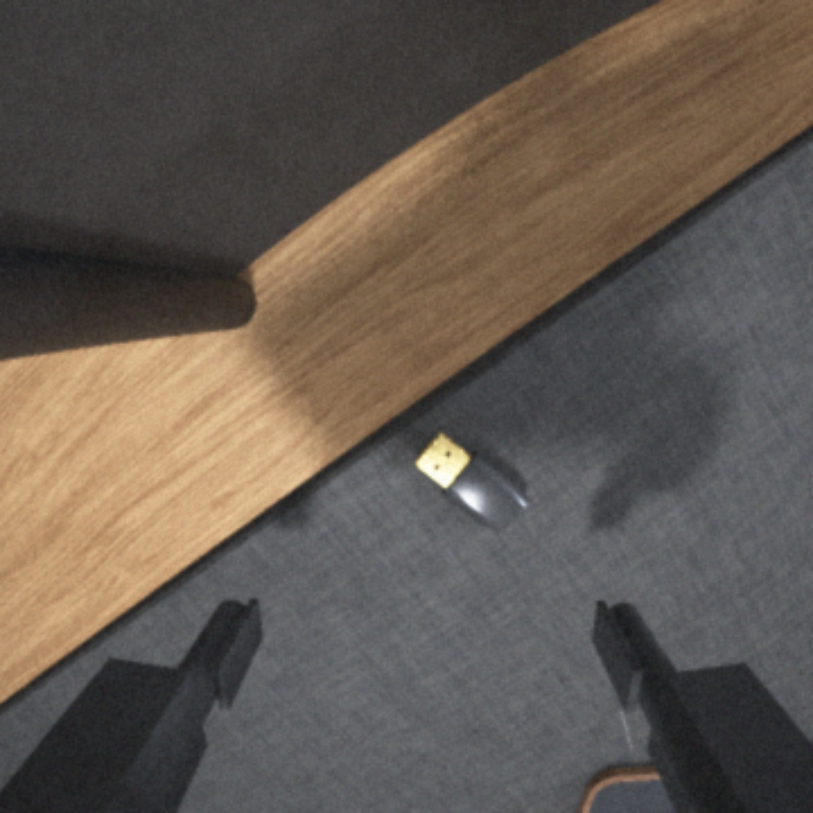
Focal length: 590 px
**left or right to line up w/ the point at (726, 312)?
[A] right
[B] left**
A

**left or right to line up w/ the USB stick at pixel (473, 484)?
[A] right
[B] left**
A

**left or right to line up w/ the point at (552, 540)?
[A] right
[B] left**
A

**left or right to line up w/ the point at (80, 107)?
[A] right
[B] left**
B

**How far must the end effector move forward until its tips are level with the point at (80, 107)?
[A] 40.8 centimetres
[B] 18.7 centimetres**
B

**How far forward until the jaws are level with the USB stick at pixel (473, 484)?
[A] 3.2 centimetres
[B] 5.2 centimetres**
A

